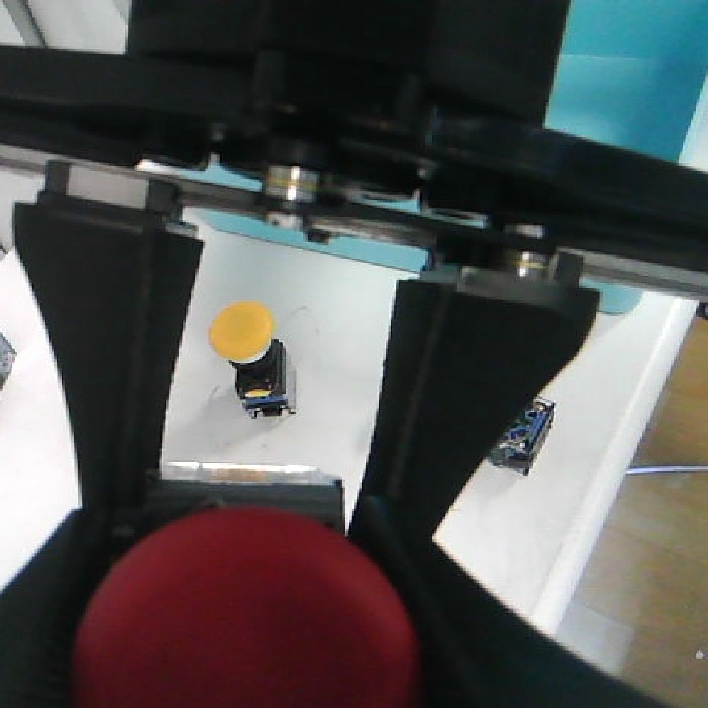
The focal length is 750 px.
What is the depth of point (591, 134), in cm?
51.1
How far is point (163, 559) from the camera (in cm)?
8.0
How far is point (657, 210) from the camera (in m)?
0.109
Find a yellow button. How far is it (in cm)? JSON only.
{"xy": [242, 331], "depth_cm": 40.9}
